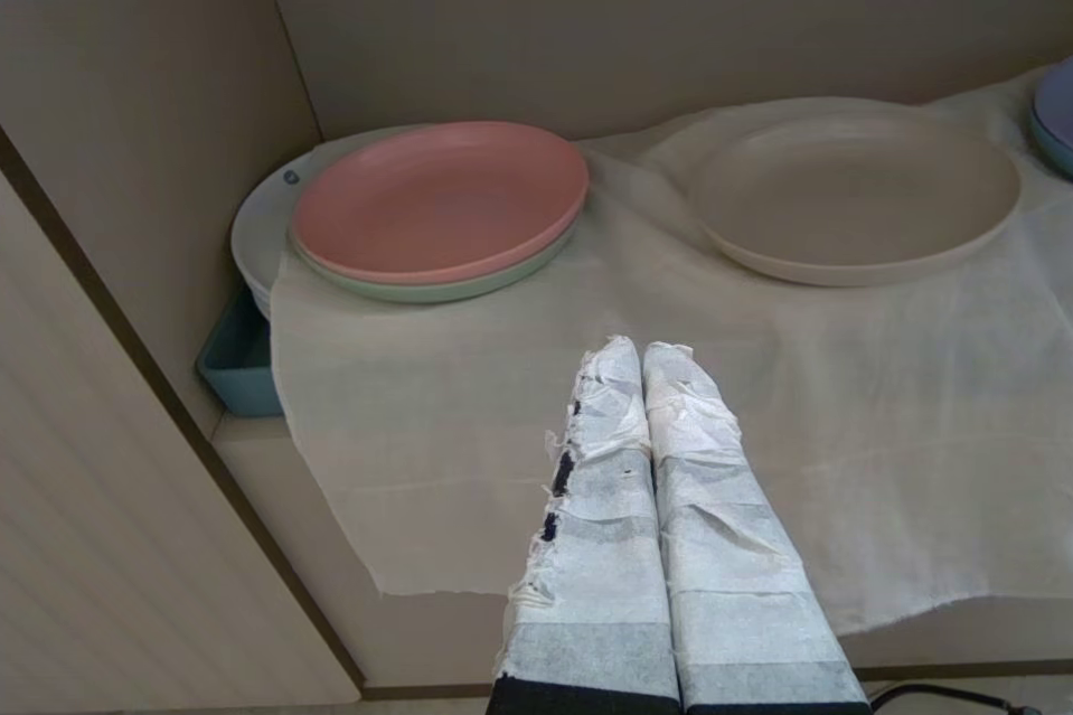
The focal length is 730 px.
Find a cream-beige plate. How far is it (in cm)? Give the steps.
Location: (853, 200)
Edges: (686, 206), (1021, 185)
Size in pixels = sqrt((1021 - 686)^2 + (206 - 185)^2) = 336 px
Physical size ≈ 20.7 cm
Depth = focal length * physical size / size in pixels = 730 * 20.7 / 336 = 45.0 cm
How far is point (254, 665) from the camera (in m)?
0.668
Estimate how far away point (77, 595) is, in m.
0.586
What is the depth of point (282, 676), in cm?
68.4
